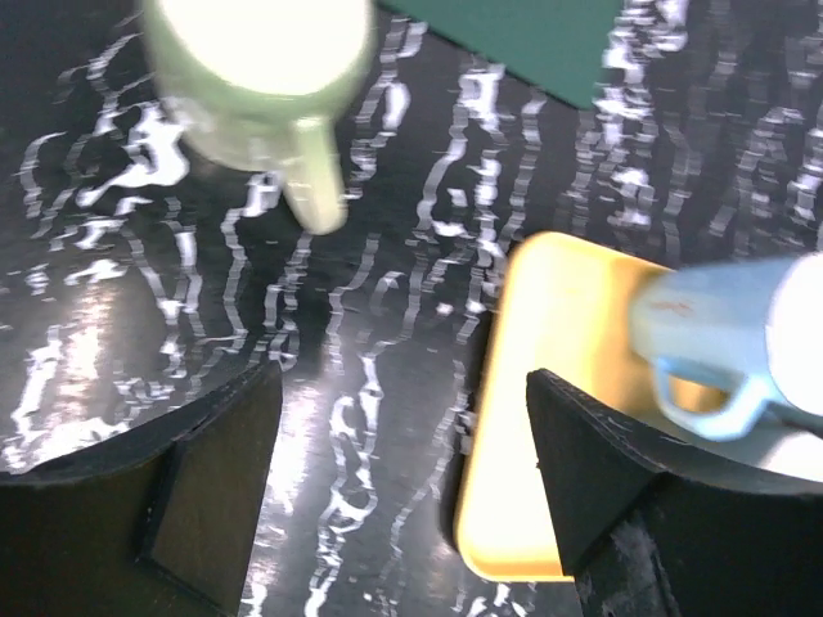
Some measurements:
### Quick sanity check: is the mug at 736,328 closer than 0.16 meters to the end effector tips?
no

### How far is the yellow tray at 561,321 displaced sideways from the gripper fingers? Report lengths in meters. Count left as positive.
-0.099

### How far away along the pointing direction is the yellow tray at 561,321 from the gripper fingertips? Report lengths in meters.
0.128

